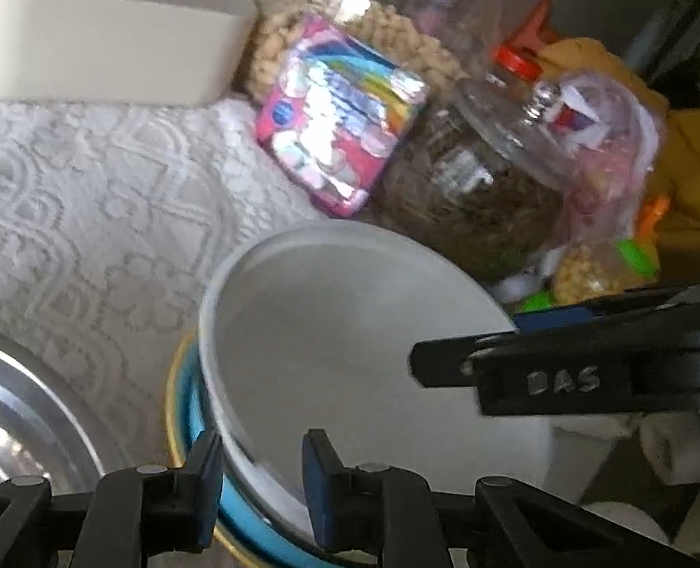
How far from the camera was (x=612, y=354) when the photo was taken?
12.9 centimetres

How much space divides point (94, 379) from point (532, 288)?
36.3 centimetres

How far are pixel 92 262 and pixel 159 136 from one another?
153 millimetres

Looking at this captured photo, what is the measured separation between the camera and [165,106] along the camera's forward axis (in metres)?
0.450

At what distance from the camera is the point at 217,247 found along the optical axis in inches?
14.58

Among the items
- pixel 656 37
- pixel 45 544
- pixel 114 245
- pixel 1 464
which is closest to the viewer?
pixel 45 544

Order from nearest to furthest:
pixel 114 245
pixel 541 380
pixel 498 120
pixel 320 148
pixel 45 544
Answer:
pixel 45 544
pixel 541 380
pixel 114 245
pixel 498 120
pixel 320 148

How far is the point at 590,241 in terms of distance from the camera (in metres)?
0.431

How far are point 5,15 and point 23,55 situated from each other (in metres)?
0.037

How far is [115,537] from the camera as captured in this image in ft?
0.229

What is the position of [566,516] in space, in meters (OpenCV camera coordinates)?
(0.036, 0.036, 0.081)

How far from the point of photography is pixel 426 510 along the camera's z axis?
0.085m

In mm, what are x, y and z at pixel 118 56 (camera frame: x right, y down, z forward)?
(-170, -177, 382)

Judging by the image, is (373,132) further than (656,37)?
No

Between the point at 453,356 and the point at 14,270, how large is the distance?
24.1 cm

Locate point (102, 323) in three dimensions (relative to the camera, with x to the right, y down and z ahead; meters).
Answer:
(-0.134, 0.021, 0.287)

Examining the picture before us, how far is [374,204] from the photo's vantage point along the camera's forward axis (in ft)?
1.589

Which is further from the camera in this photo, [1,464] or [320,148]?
[320,148]

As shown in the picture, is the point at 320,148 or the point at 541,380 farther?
the point at 320,148

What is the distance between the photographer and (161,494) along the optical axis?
0.093m

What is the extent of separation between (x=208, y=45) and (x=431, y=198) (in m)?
0.215

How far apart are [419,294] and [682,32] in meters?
5.085

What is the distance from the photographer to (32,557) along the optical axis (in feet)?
0.225
